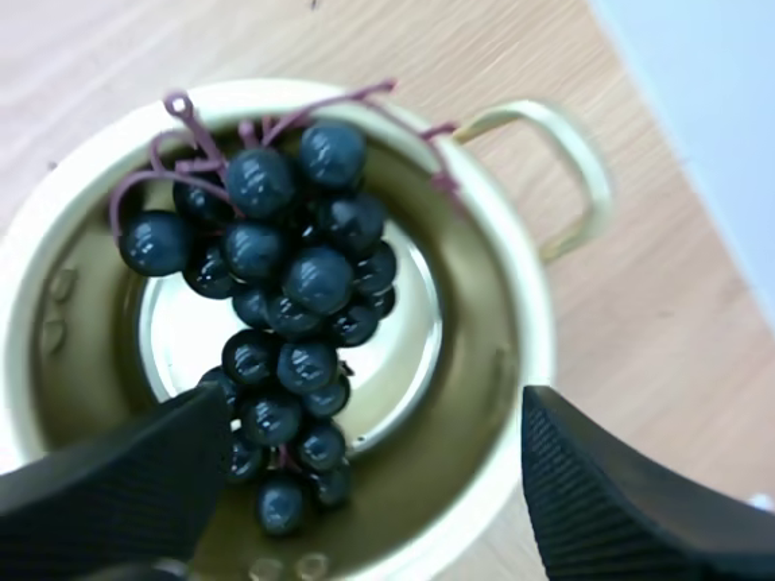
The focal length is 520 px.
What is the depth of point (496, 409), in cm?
18.5
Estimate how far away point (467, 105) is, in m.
0.242
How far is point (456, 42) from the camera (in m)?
0.239
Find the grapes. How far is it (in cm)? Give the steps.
Pixel: (290, 326)
Endpoints: (266, 305), (311, 332)
Apparent size = √((311 − 266)² + (332 − 305)²) = 52 px
True size ≈ 1.6 cm
Depth = focal length × true size ÷ apparent size = 520 × 1.6 ÷ 52 = 16.0 cm
